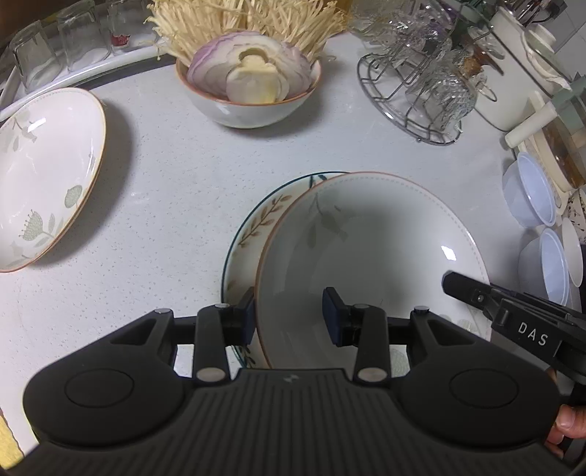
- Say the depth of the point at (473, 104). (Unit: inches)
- 8.8 inches.
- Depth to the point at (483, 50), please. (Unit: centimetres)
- 17.7 centimetres.
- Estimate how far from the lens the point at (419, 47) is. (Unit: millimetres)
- 226 millimetres.
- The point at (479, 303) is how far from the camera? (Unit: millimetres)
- 155 millimetres.
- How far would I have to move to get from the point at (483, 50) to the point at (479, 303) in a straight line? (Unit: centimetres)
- 24.0 centimetres.
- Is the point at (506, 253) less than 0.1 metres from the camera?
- Nope.
